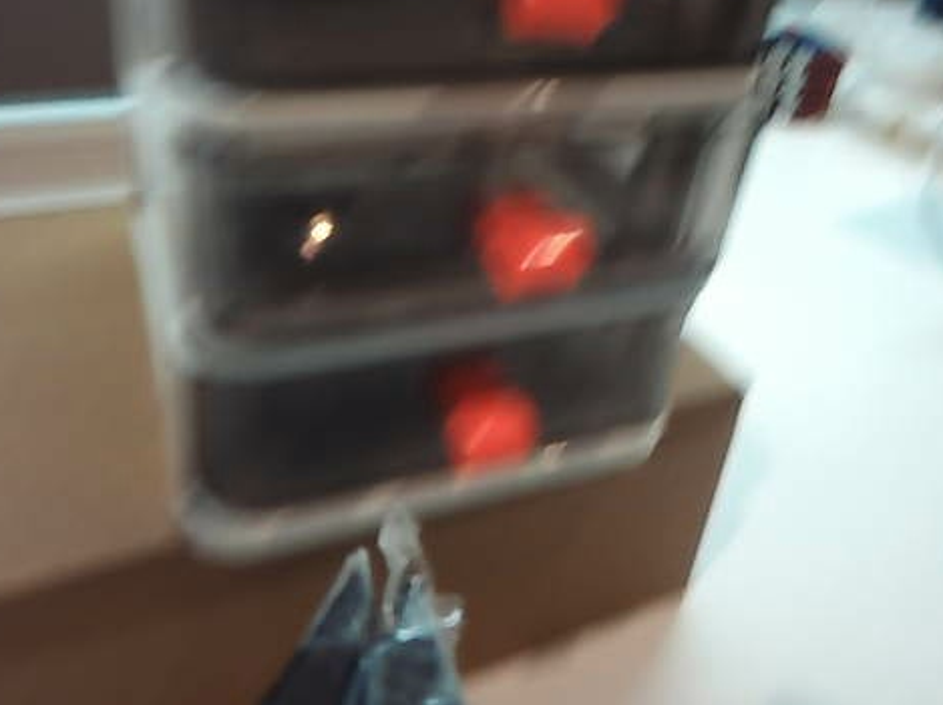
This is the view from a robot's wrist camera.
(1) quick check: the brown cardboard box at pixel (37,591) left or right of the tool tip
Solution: left
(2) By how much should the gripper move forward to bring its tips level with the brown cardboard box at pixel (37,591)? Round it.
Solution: 0.08 meters
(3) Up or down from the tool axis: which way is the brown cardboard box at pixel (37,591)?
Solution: down
